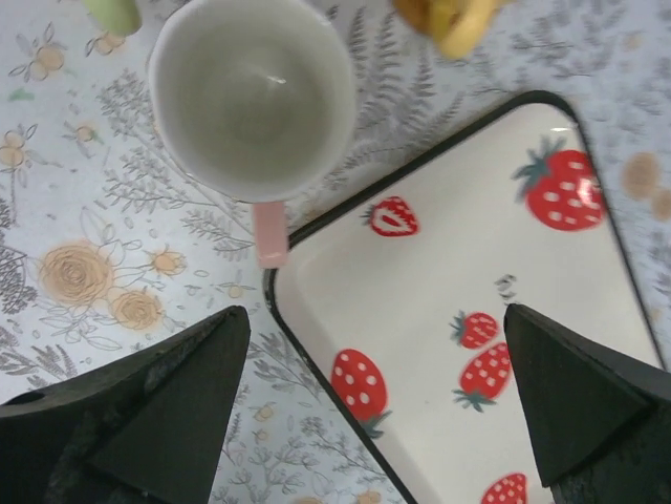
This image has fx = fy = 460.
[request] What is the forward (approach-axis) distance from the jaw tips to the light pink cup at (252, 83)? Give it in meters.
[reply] Approximately 0.147 m.
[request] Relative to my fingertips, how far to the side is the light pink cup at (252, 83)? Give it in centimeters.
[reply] 6.8 cm to the left.
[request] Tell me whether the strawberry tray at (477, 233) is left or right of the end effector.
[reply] Right.
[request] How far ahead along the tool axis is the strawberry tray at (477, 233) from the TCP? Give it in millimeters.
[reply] Approximately 158 mm.
